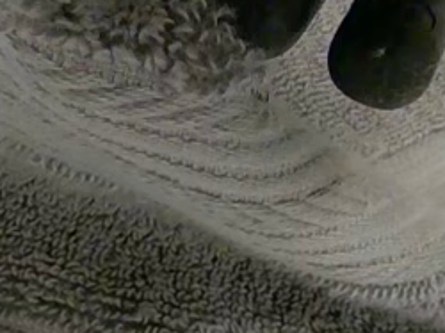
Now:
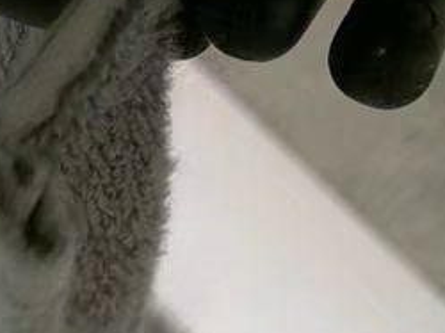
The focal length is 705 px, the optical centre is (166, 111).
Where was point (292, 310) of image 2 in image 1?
out of view
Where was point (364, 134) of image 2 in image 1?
out of view
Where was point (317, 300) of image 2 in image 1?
out of view
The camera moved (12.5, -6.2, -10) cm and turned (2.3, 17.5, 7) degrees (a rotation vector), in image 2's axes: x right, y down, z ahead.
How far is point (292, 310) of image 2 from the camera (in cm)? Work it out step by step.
In image 1: out of view, so can't triangulate
Estimated depth ≈ 59.5 cm
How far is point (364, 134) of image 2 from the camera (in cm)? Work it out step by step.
In image 1: out of view, so can't triangulate
Estimated depth ≈ 70.7 cm
